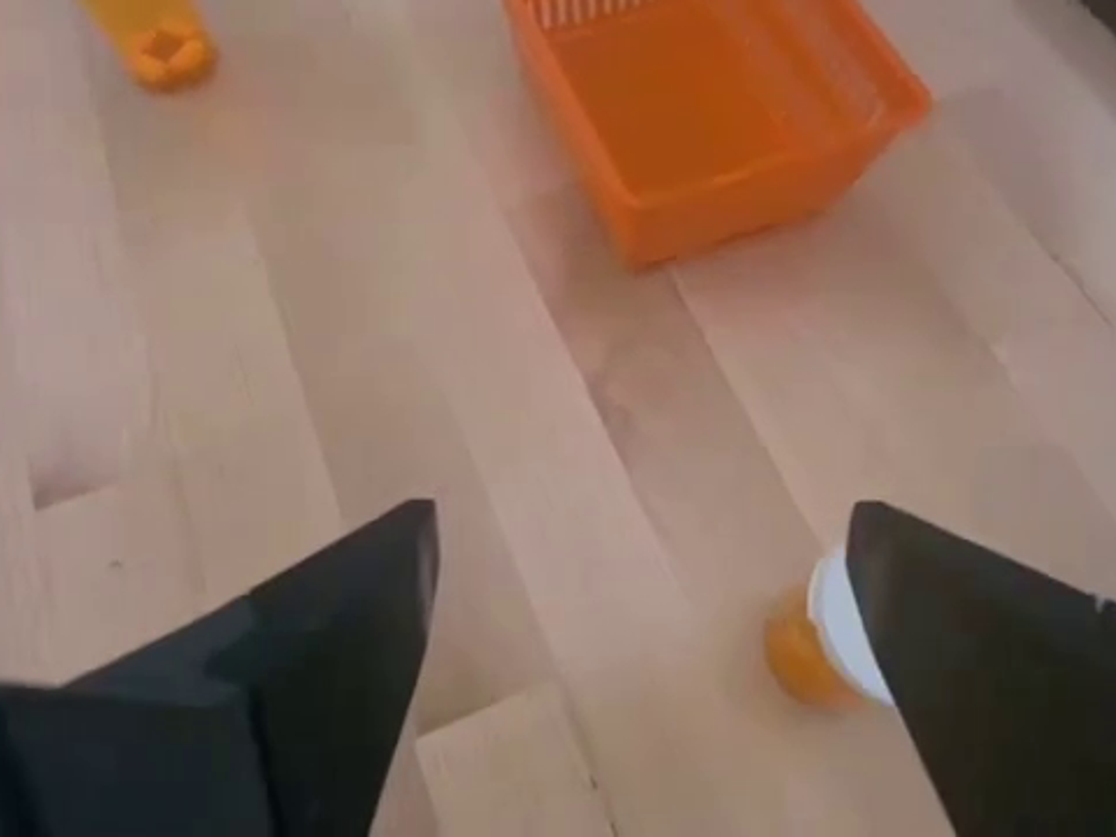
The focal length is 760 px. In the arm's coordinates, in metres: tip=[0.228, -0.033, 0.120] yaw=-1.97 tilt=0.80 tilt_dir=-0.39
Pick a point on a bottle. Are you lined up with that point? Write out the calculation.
Bottle: pixel (821, 654)
Going straight down, the gripper lands at: (604, 666)
Gap right in the picture ≈ 0.054 m
Gap up in the picture ≈ -0.002 m
Picture right, in the arm's axes = (cos(yaw), sin(yaw)) = (cos(-1.97), sin(-1.97)) = (-0.389, -0.921)
Picture up, in the arm's axes = (-sin(yaw), cos(yaw)) = (0.921, -0.389)
Move = gap right * picture right + gap up * picture up = 0.054 * (-0.389, -0.921) + (-0.002) * (0.921, -0.389) = (-0.023, -0.049) m
New position = tip + move = (0.228, -0.033) + (-0.023, -0.049) = (0.205, -0.082) m
Distance to move = sqrt((-0.023)^2 + (-0.049)^2) = 0.054 m
Lined up (within 0.02 m)? 0.054 >= 0.02, so no
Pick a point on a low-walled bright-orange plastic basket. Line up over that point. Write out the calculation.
Low-walled bright-orange plastic basket: pixel (728, 103)
Going straight down, the gripper lands at: (604, 666)
Gap right in the picture ≈ 0.057 m
Gap up in the picture ≈ 0.226 m
Picture right, in the arm's axes = (cos(yaw), sin(yaw)) = (cos(-1.97), sin(-1.97)) = (-0.389, -0.921)
Picture up, in the arm's axes = (-sin(yaw), cos(yaw)) = (0.921, -0.389)
Move = gap right * picture right + gap up * picture up = 0.057 * (-0.389, -0.921) + 0.226 * (0.921, -0.389) = (0.186, -0.140) m
New position = tip + move = (0.228, -0.033) + (0.186, -0.140) = (0.414, -0.173) m
Distance to move = sqrt(0.186^2 + (-0.140)^2) = 0.233 m
Lined up to begin with (within 0.02 m)? 0.233 >= 0.02, so no
